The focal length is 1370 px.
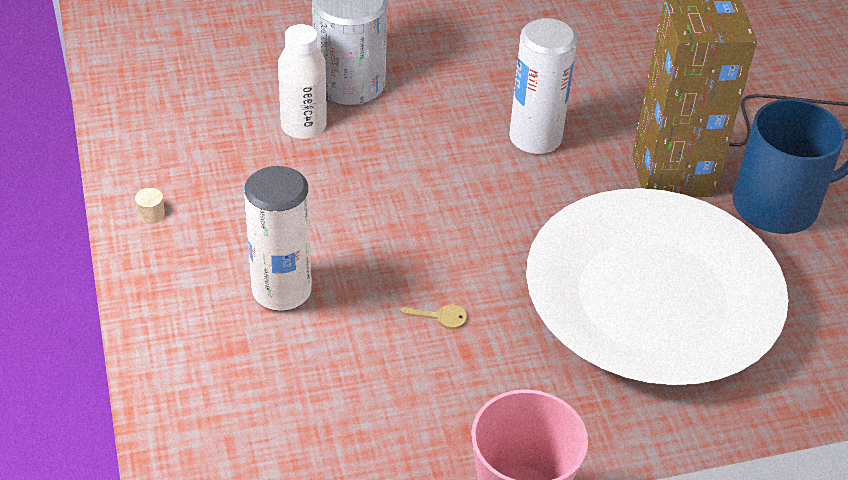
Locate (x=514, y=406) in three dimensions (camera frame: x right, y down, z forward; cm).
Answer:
(7.0, 12.9, 106.7)

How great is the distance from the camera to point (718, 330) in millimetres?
1215

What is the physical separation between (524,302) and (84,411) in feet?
2.99

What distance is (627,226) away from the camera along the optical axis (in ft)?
4.24

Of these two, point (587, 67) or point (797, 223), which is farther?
point (587, 67)

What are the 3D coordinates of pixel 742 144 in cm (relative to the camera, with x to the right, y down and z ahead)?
(32.1, -9.6, 138.7)

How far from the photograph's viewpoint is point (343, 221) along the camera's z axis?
4.246ft

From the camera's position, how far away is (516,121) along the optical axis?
134.8 centimetres

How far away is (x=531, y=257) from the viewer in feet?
4.07

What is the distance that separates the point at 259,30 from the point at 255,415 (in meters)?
0.51

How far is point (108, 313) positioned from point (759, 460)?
2.430ft

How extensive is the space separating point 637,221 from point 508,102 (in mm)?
211

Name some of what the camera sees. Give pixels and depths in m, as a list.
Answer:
- bottle (302,84): 1.319 m
- can (542,85): 1.298 m

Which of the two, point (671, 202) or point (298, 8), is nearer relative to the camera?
point (671, 202)

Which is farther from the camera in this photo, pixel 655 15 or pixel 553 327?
pixel 655 15

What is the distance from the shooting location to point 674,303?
4.052 ft

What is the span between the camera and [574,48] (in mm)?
1283

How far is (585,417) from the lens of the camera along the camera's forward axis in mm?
1150
